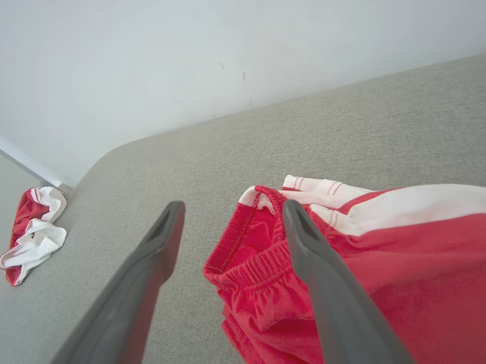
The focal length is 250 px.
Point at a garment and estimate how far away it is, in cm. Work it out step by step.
Location: (36, 236)
Endpoints: (18, 284), (54, 187)
Span in pixels = √((54 − 18)² + (284 − 187)²) = 103 px
Real span ≈ 18.5 cm
Depth = focal length × real span ÷ span in pixels = 250 × 18.5 ÷ 103 = 44.9 cm
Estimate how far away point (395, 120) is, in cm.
23.4
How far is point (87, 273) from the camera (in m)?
0.342
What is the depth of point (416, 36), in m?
0.344
